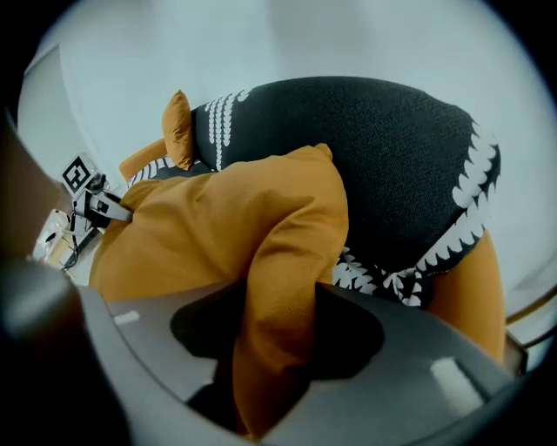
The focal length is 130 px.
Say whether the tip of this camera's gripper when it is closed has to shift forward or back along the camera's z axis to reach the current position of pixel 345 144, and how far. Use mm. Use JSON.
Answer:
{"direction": "forward", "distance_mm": 55}

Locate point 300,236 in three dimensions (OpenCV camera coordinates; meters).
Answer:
(0.016, 0.013, 0.097)

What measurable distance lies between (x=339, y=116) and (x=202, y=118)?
57.3 centimetres

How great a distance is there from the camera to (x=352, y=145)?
6.15 inches

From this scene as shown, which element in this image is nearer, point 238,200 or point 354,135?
point 238,200

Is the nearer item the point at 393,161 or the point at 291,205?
the point at 291,205

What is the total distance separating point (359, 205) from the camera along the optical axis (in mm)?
179

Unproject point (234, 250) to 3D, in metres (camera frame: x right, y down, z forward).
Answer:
(-0.039, 0.027, 0.108)

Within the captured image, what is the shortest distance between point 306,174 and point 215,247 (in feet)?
0.349

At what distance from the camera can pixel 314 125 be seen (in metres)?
0.181

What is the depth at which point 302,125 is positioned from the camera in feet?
0.637

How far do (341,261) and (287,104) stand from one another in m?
0.306

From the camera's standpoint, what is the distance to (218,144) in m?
0.394

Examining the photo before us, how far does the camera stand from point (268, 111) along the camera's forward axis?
226mm

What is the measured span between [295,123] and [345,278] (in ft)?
0.933

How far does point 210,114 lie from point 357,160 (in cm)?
52.2

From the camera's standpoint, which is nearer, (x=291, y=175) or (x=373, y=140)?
(x=291, y=175)

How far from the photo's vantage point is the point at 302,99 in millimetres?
177

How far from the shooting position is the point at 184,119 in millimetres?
439

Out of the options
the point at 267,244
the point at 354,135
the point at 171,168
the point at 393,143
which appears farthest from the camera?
the point at 171,168

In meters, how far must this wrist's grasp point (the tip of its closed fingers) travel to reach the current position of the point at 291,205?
0.066

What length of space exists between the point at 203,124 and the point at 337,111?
55.2cm

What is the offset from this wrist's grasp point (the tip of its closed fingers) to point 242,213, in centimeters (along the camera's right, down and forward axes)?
(-2.5, -5.7, 0.4)

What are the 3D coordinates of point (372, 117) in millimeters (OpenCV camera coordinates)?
(123, -134, 125)

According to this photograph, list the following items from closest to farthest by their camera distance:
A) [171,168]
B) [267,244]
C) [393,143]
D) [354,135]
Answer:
[267,244] → [393,143] → [354,135] → [171,168]

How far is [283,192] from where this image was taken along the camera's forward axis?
109 mm

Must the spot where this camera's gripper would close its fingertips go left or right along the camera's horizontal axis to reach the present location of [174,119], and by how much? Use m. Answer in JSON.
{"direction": "left", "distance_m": 0.468}
